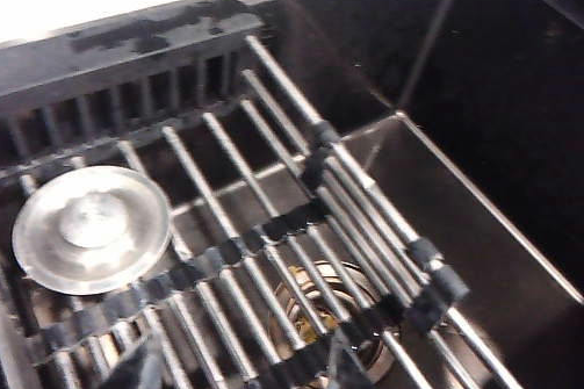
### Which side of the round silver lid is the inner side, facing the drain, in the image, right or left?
Right.

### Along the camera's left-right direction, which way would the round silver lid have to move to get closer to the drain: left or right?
Right.

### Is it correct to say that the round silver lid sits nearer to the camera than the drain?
Yes.

